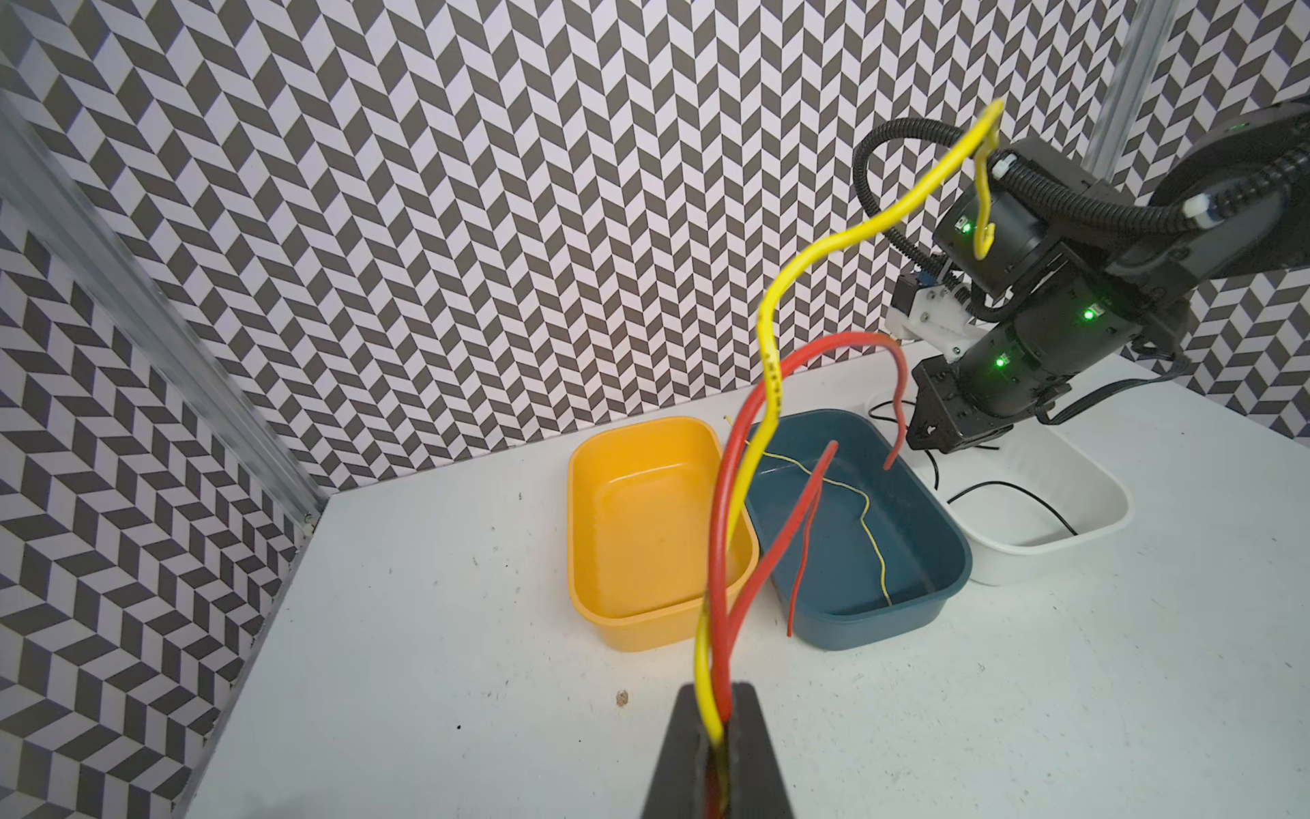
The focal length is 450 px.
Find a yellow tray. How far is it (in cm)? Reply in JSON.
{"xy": [643, 470], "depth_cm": 59.6}
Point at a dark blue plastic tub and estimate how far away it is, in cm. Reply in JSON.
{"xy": [916, 578], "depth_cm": 43.7}
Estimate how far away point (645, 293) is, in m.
0.619
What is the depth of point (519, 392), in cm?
64.3
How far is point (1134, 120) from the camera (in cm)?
65.7
